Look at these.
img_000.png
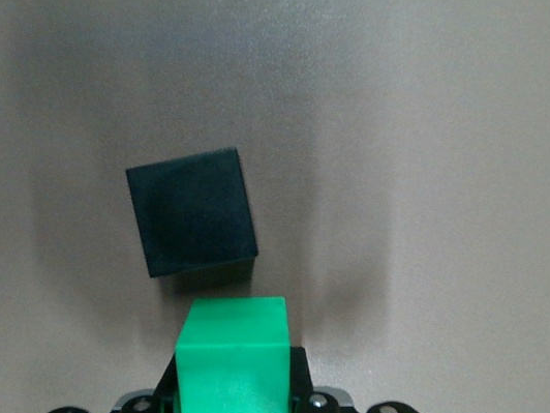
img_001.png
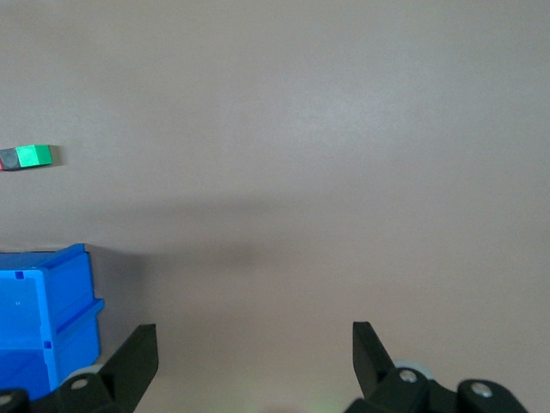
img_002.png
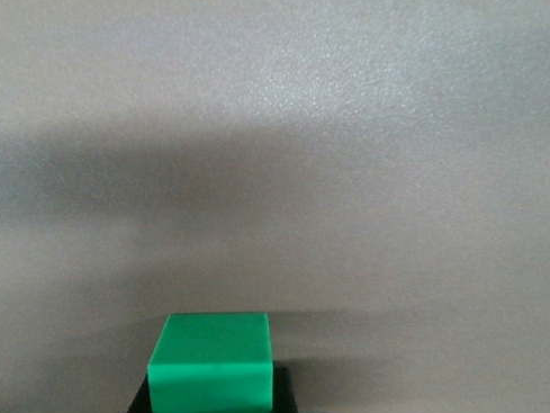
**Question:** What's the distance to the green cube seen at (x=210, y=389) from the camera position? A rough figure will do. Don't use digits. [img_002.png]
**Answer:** twelve centimetres

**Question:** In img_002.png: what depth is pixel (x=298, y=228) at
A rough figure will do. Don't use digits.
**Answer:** fourteen centimetres

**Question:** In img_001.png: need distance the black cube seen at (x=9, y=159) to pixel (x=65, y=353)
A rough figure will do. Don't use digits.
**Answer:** thirty-six centimetres

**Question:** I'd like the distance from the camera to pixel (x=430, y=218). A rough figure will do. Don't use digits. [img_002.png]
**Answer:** fifteen centimetres

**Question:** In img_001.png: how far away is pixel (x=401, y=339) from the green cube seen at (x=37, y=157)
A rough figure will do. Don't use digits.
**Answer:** seventy-six centimetres

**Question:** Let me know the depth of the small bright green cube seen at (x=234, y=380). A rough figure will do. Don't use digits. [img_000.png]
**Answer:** twelve centimetres

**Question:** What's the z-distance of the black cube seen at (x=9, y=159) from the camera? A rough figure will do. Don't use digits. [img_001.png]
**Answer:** fifty-nine centimetres

